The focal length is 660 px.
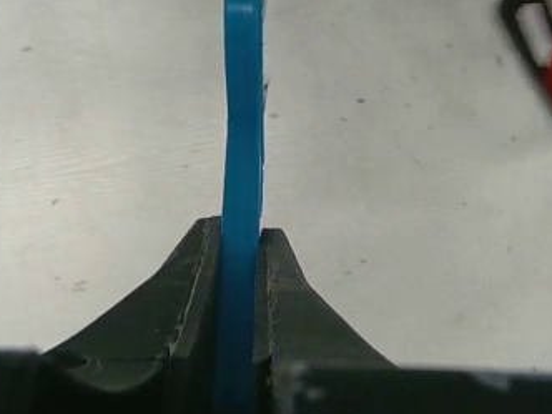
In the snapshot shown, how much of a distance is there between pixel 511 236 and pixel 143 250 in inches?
8.32

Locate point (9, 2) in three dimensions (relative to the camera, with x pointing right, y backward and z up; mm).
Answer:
(-125, -298, 96)

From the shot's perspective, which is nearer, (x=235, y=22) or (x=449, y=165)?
(x=235, y=22)

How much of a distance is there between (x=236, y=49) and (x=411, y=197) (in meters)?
0.254

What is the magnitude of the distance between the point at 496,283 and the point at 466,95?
0.120m

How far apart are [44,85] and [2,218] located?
0.076 m

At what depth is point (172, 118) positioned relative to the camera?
331 millimetres

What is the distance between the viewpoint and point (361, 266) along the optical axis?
1.247ft

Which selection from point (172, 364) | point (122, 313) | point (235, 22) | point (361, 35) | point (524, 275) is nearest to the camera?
point (172, 364)

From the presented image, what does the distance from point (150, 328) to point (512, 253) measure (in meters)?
0.340

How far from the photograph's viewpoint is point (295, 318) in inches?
3.70

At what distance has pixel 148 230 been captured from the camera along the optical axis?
1.159ft

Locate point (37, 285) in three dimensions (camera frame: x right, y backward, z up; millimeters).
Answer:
(-130, -357, -42)

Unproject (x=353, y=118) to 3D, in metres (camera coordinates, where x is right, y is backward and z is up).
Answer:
(0.041, -0.344, 0.047)

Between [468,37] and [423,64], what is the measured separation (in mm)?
27

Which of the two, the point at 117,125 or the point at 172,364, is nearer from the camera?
the point at 172,364

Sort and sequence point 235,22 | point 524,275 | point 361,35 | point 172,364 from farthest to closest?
point 524,275 > point 361,35 > point 235,22 > point 172,364

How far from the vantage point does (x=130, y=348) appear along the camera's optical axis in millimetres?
82

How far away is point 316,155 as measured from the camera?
1.146ft

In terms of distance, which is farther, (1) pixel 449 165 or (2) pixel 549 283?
(2) pixel 549 283

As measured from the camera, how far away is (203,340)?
85 millimetres

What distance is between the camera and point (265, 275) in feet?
0.367

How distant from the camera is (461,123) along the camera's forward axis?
35.4cm
